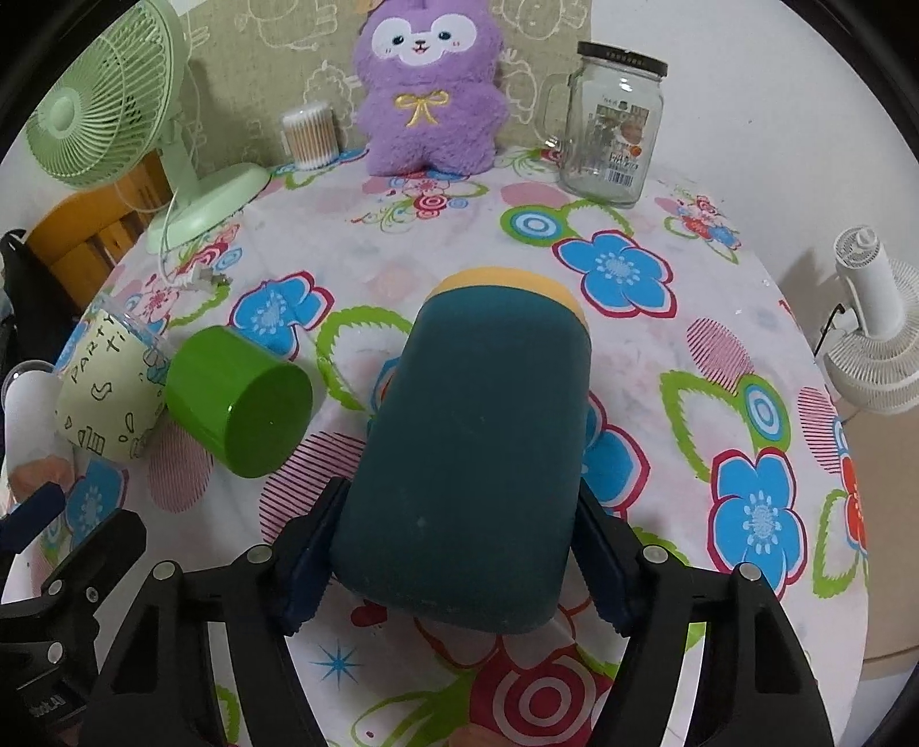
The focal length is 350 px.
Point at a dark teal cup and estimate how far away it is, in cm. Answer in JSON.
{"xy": [476, 453], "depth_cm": 8.4}
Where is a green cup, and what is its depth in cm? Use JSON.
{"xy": [240, 402], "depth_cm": 10.3}
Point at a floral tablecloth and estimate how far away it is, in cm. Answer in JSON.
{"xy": [718, 402], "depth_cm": 14.7}
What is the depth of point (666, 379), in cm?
15.5
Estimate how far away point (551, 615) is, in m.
0.073
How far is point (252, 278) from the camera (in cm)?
21.0
